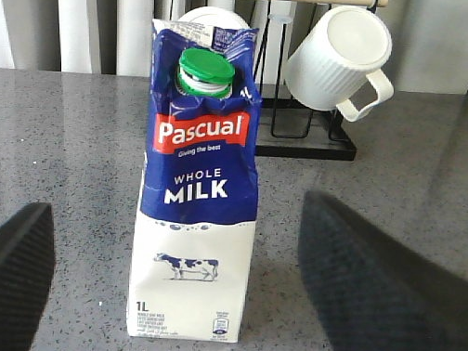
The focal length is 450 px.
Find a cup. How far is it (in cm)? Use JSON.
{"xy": [343, 52], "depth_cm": 44.0}
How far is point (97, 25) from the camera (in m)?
0.67
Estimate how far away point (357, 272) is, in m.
0.08
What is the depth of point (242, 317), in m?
0.33
